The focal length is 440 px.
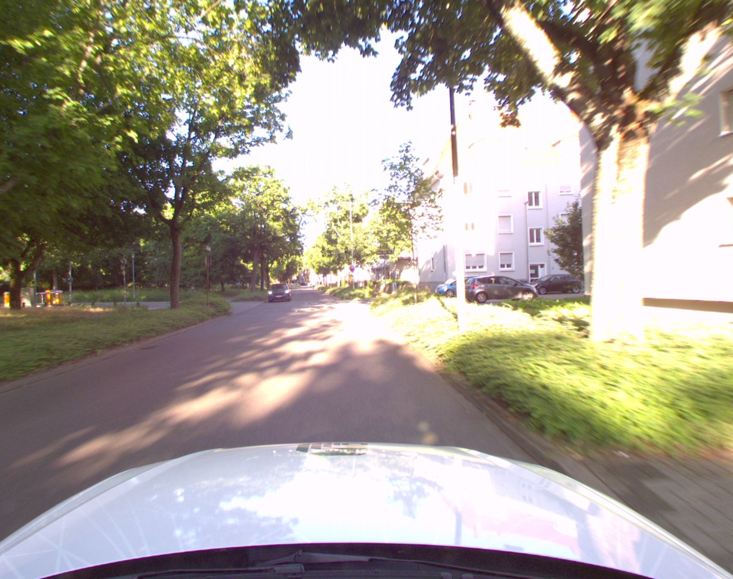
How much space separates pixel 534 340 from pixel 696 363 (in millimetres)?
1736

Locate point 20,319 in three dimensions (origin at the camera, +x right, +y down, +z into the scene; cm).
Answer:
(-1357, 119, 1596)

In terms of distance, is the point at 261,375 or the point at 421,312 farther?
the point at 421,312

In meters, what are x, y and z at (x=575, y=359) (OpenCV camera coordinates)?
(2.12, 0.71, 4.77)

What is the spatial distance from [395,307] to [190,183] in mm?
9619

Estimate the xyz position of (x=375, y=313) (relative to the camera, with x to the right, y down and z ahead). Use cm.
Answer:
(25, 96, 1813)

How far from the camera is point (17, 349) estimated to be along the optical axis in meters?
7.54

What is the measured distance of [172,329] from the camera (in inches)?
555

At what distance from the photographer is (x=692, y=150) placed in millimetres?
12792

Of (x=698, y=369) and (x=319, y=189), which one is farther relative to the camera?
(x=319, y=189)

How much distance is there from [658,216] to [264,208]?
3389 centimetres

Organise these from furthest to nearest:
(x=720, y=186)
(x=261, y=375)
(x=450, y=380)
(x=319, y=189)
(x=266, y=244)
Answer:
(x=319, y=189) > (x=266, y=244) > (x=720, y=186) > (x=261, y=375) > (x=450, y=380)

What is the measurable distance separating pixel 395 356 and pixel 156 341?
7.63 meters

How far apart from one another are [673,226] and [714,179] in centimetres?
173

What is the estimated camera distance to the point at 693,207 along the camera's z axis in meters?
12.9

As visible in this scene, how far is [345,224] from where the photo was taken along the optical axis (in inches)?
2009

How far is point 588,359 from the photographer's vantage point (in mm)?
4694

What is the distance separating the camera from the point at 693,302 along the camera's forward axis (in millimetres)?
13361

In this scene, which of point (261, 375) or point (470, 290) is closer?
point (261, 375)

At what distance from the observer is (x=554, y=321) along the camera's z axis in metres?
7.09

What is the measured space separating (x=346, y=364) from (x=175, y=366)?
3307mm

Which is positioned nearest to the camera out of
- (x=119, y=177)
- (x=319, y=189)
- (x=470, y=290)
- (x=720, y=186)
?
(x=720, y=186)

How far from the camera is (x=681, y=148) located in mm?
13175
